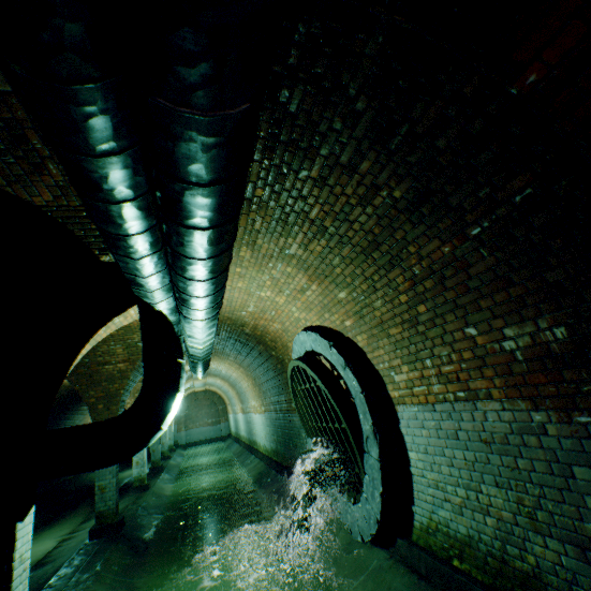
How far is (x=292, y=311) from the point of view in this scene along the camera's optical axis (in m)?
6.50

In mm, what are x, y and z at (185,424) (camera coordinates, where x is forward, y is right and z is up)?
(31860, -10148, -11676)

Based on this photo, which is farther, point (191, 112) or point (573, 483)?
point (573, 483)

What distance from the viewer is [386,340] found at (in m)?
4.50

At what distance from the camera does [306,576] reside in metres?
5.44

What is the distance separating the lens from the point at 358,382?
16.3 ft

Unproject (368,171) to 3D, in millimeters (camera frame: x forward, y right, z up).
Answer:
(2973, 638, 1100)

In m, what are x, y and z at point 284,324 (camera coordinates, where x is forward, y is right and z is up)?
(7.28, -0.23, -0.59)

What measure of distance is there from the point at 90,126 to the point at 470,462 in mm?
4152

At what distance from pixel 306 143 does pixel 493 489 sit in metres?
3.53

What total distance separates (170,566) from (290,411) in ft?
14.3

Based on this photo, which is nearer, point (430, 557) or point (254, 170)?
point (254, 170)

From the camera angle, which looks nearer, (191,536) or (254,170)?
(254,170)

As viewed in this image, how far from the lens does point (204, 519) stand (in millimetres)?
9722

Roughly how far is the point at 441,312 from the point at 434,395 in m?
0.99

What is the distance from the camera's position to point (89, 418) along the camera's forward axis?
2208 cm

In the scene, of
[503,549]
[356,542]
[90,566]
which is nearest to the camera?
[503,549]

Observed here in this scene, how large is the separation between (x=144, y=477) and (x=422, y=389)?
12.5 metres

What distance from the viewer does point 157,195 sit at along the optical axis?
217 centimetres

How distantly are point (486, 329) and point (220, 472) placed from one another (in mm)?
16701

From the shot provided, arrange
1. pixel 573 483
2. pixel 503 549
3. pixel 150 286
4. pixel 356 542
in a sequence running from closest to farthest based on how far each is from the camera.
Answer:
pixel 573 483
pixel 503 549
pixel 150 286
pixel 356 542

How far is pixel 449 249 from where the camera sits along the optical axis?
302cm

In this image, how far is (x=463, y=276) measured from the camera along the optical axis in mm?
3042
